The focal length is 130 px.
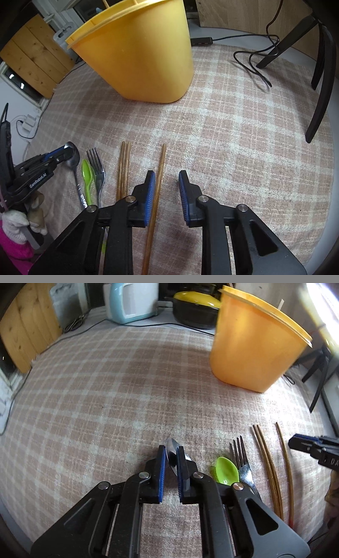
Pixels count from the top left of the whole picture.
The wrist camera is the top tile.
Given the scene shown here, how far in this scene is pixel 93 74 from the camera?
0.301m

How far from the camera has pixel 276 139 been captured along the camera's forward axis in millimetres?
117

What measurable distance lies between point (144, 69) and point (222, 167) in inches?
5.16

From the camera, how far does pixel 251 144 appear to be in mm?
126

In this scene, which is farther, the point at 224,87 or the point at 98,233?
the point at 224,87

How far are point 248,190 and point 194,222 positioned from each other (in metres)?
0.084

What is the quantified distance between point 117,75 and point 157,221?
176 millimetres

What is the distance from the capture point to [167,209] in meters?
0.128

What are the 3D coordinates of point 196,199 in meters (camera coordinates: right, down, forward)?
(0.019, 0.039, 0.079)

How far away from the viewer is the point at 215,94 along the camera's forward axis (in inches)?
6.41

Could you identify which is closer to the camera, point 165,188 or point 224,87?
point 165,188

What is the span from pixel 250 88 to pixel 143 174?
190 mm

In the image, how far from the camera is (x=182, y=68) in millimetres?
134

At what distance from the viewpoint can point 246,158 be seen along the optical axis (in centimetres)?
12.3

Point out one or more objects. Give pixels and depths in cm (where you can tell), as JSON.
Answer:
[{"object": "cable", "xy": [250, 60]}, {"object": "single chopstick", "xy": [160, 165], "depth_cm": 14.7}, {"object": "yellow bucket", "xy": [144, 59], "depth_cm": 10.3}]

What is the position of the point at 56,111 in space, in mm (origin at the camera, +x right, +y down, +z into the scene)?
(-363, -96, 306)

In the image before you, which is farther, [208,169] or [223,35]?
[223,35]

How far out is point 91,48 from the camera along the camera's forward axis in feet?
0.296
